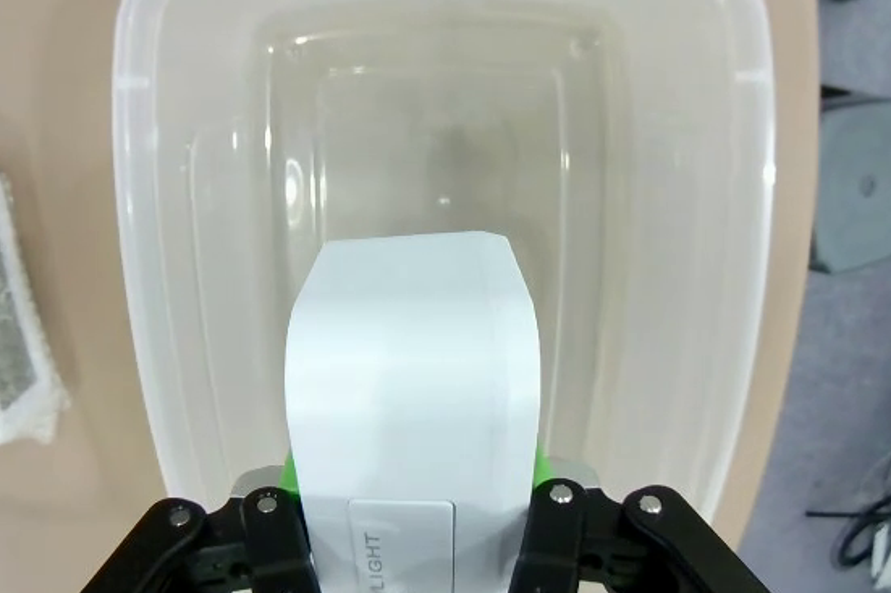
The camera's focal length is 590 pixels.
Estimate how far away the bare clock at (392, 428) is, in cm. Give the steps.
Real size: about 4.2 cm
Edge pixels: (288, 428), (537, 428)
Size in pixels = 537 - 288 = 249 px
Distance = focal length * real size / size in pixels = 590 * 4.2 / 249 = 10.0 cm
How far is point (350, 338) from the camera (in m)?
0.10
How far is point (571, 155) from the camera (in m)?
0.27
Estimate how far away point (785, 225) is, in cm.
27.2
